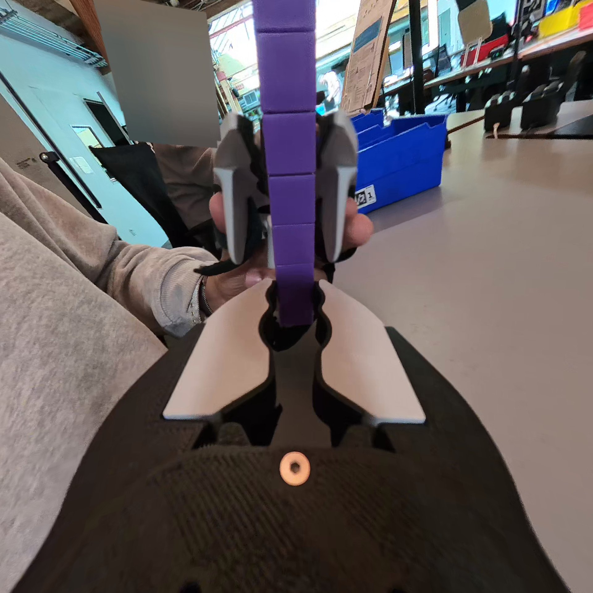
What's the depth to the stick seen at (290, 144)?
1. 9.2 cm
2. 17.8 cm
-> 1
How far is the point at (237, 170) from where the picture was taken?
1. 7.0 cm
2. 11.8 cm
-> 2
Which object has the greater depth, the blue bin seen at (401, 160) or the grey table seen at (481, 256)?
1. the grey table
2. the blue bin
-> 2
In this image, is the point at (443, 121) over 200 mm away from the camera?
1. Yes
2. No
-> 1
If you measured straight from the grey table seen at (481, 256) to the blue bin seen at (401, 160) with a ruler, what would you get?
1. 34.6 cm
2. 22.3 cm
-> 2
